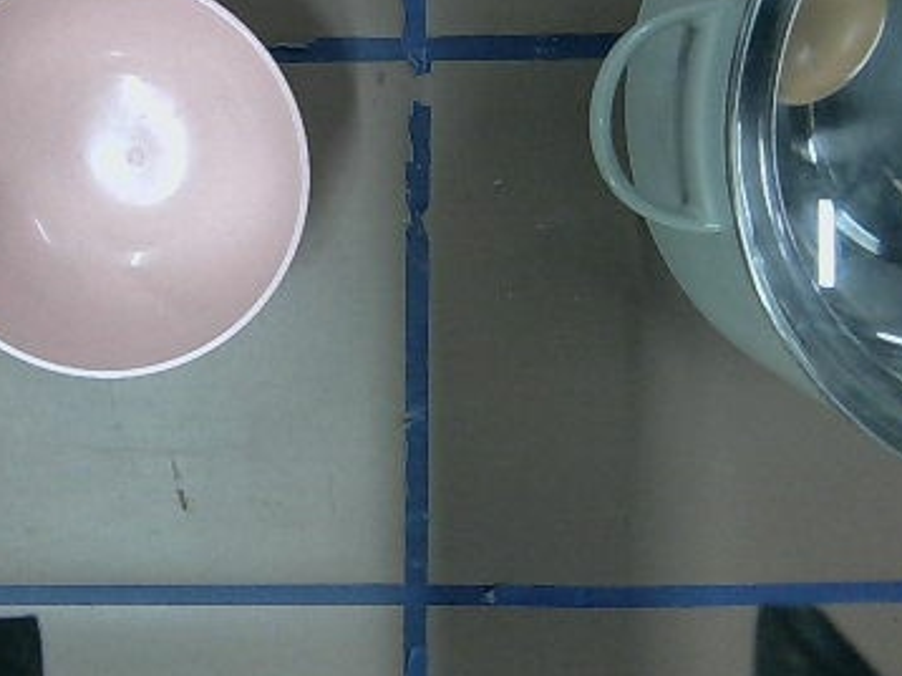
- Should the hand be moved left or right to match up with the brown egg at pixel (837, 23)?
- Right.
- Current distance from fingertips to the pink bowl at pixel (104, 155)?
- 35.2 centimeters.
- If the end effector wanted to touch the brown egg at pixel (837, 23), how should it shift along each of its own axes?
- 17.5 centimeters right; 10.0 centimeters up; 25.7 centimeters forward.
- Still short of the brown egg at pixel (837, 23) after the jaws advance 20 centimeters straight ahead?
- Yep.
